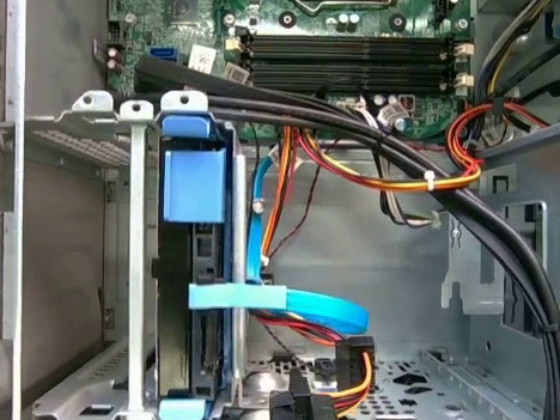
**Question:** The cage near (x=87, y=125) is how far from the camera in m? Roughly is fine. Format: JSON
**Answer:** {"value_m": 0.19}

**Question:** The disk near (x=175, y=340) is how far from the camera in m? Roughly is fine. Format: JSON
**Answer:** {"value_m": 0.18}

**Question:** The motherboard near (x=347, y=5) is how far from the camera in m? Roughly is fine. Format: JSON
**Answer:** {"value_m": 0.32}

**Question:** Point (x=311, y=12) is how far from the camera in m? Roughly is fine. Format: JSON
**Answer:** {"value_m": 0.32}

